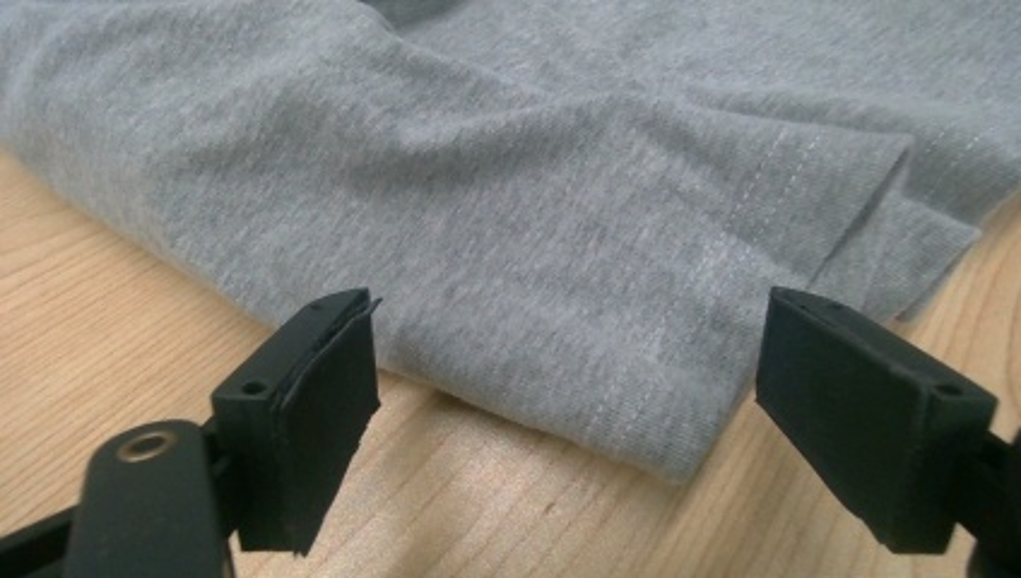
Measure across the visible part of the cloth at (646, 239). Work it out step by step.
Physical size ~ 20.2 cm
Edge pixels: (136, 239), (974, 239)
Apparent size = 974 - 136 = 838 px
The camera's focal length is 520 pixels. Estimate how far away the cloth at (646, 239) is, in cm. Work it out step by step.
Depth = focal length * physical size / apparent size = 520 * 20.2 / 838 = 12.5 cm
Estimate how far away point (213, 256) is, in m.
0.119
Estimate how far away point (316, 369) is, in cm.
7.1
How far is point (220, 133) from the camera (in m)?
0.115
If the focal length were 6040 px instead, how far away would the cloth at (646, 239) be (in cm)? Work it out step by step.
Depth = focal length * physical size / apparent size = 6040 * 20.2 / 838 = 145.6 cm
